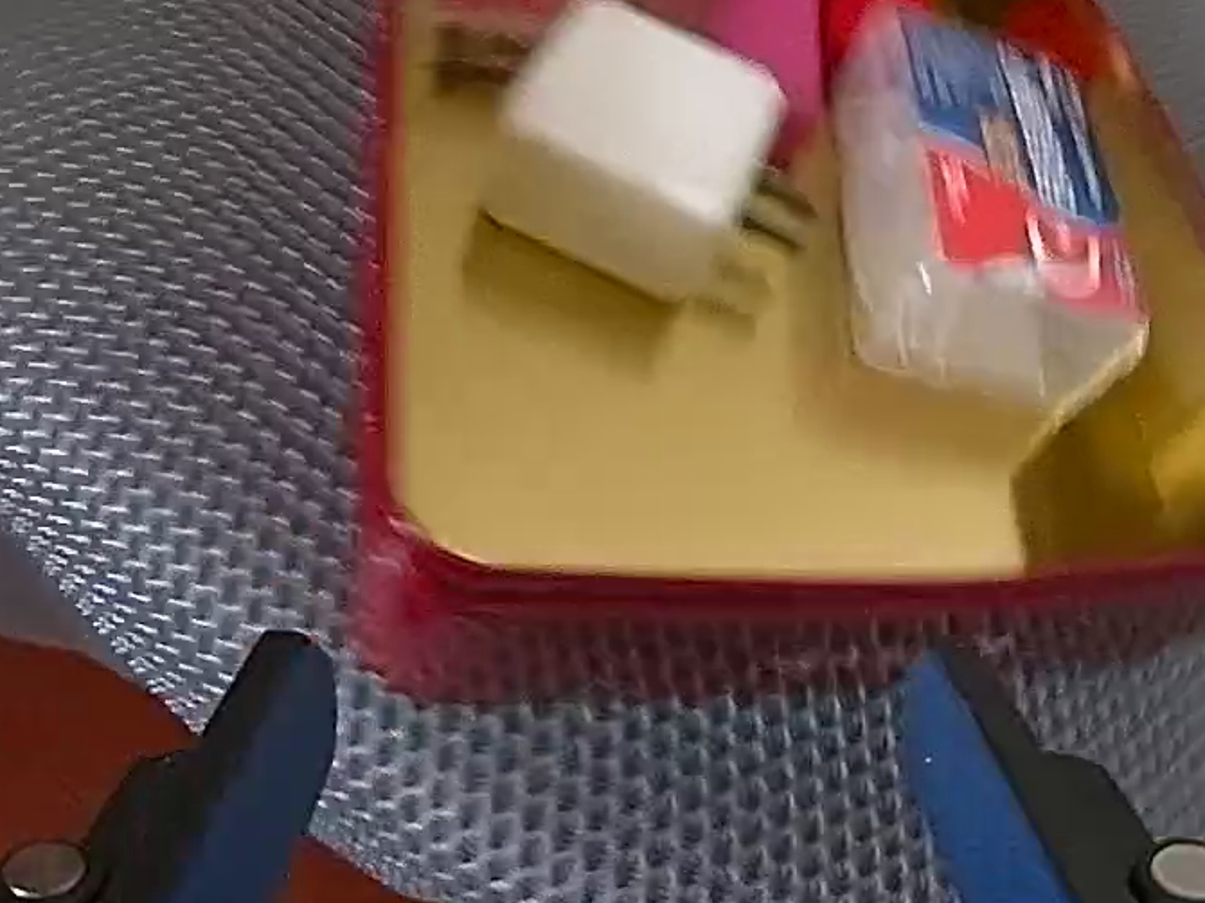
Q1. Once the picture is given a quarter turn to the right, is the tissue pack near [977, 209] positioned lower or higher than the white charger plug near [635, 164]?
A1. Lower

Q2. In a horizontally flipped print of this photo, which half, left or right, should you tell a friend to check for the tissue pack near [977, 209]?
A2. Left

